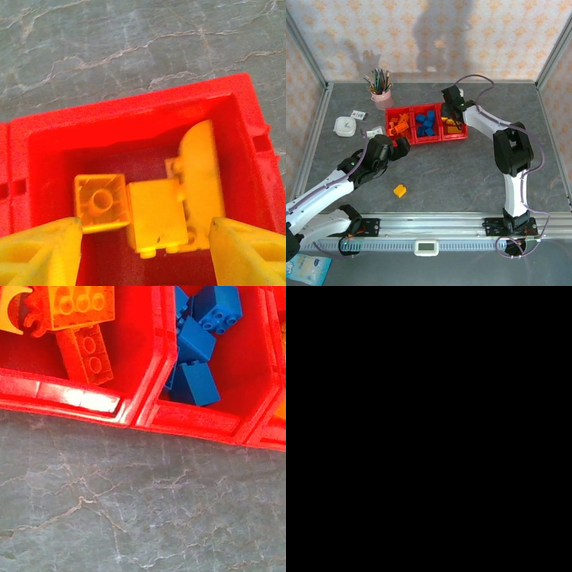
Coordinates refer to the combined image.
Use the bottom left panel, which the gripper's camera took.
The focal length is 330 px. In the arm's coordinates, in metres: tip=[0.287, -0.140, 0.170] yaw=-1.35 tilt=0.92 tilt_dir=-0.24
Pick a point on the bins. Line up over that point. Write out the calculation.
Bins: at (65, 392)
Where the gripper would land: (7, 529)
Error right in the image ≈ 0.022 m
Error up in the image ≈ 0.089 m
Image right, in the arm's axes = (cos(yaw), sin(yaw)) = (cos(-1.35), sin(-1.35)) = (0.219, -0.976)
Image up, in the arm's axes = (-sin(yaw), cos(yaw)) = (0.976, 0.219)
Move = error right × image right + error up × image up = 0.022 × (0.219, -0.976) + 0.089 × (0.976, 0.219) = (0.092, -0.002) m
Goal = tip + move = (0.287, -0.140) + (0.092, -0.002) = (0.379, -0.142) m
Length of the move = √(0.092² + (-0.002)²) = 0.092 m
Lined up to begin with (within 0.02 m)? 0.092 ≥ 0.02, so no
